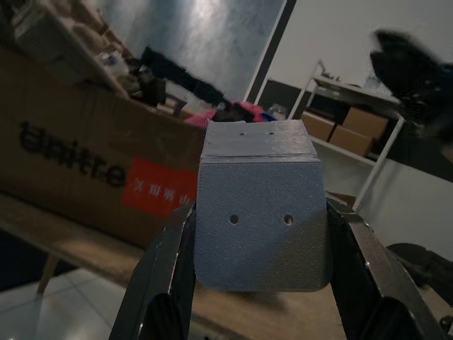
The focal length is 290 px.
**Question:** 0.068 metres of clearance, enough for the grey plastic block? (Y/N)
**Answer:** Y

